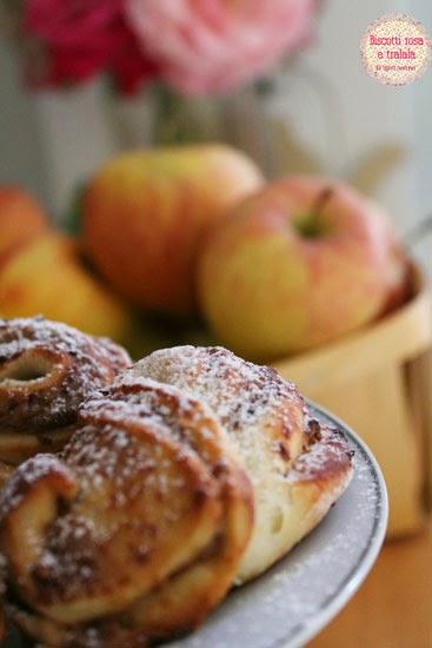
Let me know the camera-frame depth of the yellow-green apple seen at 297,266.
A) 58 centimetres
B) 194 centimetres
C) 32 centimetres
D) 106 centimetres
A) 58 centimetres
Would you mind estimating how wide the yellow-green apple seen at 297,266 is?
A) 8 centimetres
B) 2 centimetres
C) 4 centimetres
A) 8 centimetres
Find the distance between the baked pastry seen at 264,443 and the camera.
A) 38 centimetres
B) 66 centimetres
A) 38 centimetres
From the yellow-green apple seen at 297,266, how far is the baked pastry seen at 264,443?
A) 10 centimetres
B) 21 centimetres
B) 21 centimetres
